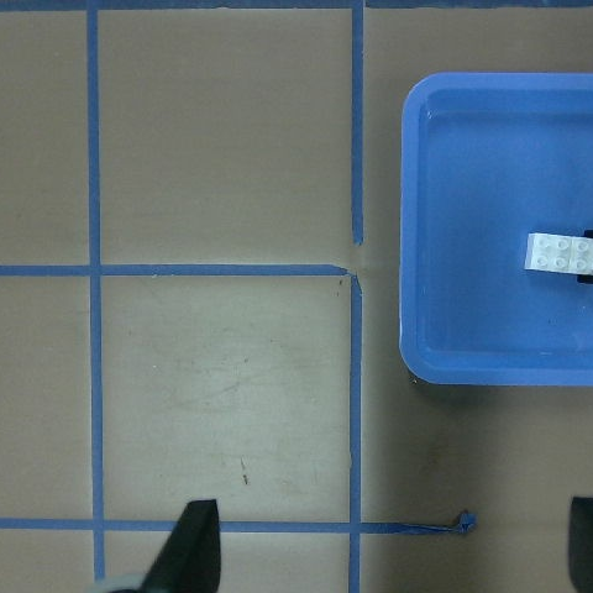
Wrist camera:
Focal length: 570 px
How far left or right of the fingertips is the block in centimeters?
Answer:
17.1 centimeters to the right
gripper pushed 40 centimeters where it points... still short of the block?
Answer:
no
